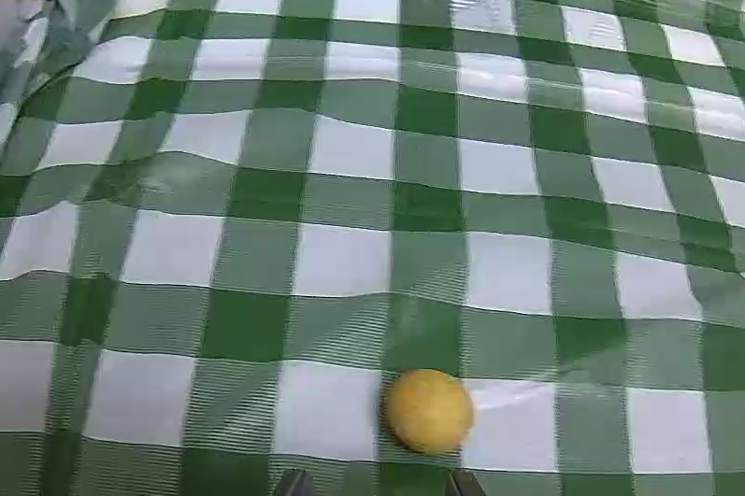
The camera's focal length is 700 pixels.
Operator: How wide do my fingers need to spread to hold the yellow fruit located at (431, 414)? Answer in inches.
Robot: 1.0 inches
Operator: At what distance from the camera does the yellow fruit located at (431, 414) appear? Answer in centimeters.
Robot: 20.3 centimeters
